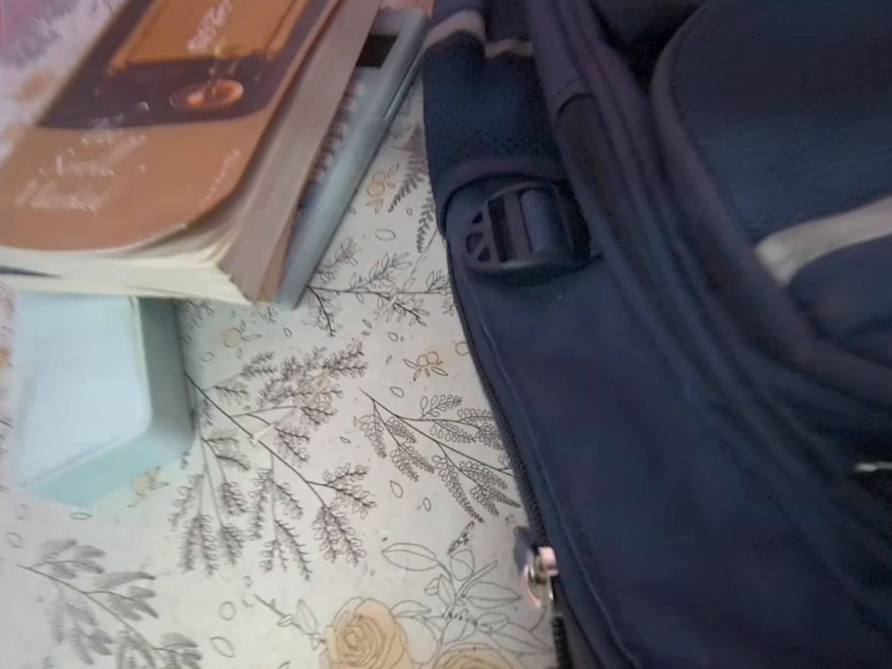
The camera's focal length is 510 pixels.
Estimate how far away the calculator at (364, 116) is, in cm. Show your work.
Real span ≈ 16.1 cm
Edge pixels: (285, 304), (411, 8)
Span in the image = sqrt((411 - 285)^2 + (304 - 8)^2) = 322 px
Depth = focal length * real span / span in the image = 510 * 16.1 / 322 = 25.5 cm
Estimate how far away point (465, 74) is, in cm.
18.6
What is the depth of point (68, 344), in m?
0.221
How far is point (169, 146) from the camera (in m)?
0.207
